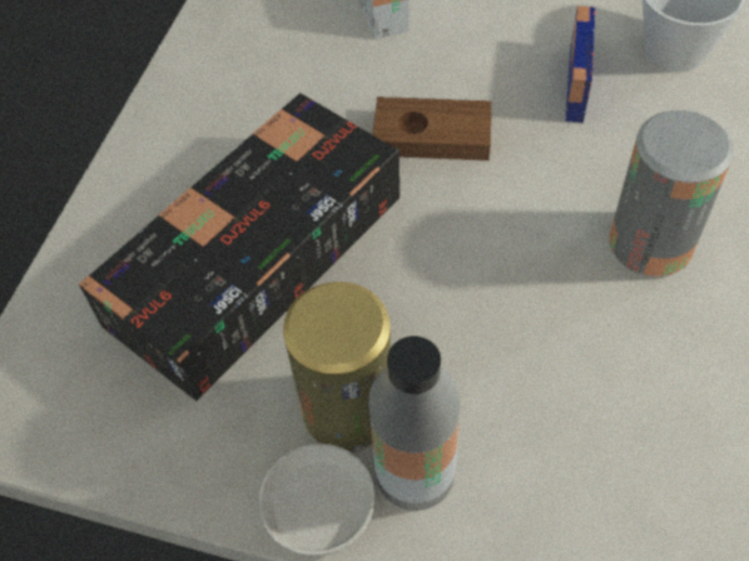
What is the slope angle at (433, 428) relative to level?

67°.

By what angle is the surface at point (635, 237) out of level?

90°.

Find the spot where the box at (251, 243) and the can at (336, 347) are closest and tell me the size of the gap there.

6 centimetres.

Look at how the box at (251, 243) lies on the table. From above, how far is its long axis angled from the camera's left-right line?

51°.

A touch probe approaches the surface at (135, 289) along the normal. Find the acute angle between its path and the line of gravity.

0°.

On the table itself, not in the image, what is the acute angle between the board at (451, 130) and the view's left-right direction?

5°.

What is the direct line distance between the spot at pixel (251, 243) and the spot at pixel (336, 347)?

15 centimetres.

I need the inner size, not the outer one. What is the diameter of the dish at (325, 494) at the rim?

7 centimetres.

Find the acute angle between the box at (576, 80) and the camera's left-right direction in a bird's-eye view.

81°.

